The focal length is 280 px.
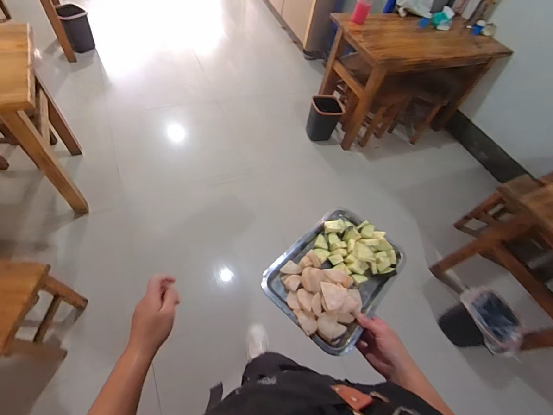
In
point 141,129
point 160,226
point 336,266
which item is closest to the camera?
point 336,266

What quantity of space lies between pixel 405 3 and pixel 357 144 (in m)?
0.944

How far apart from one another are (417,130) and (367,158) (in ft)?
1.717

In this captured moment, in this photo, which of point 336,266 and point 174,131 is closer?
point 336,266

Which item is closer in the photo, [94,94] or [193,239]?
[193,239]

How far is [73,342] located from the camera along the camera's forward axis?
3.954ft

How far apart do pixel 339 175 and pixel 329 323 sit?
1.744 meters

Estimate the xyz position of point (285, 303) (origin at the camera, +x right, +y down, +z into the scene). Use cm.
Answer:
(1.8, 18.1, 52.6)

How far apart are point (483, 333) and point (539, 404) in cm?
42.7

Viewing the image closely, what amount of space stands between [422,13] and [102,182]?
2273 mm

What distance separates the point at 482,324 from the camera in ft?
3.975

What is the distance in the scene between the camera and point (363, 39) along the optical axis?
165.4cm

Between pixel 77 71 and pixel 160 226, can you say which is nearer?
pixel 160 226

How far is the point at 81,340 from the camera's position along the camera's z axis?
122.0 cm

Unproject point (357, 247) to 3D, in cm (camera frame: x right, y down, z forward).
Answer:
(17.4, 8.6, 59.4)

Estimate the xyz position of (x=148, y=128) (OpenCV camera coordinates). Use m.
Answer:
(-0.932, -0.571, 2.020)

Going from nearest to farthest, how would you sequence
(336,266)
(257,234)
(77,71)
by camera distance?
(336,266), (257,234), (77,71)

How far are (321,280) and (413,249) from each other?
1378 millimetres

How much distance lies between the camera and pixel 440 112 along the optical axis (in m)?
2.123

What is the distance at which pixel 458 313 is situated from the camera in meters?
1.439

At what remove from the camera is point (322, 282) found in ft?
1.747

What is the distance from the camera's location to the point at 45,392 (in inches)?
43.71

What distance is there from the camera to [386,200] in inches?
73.58
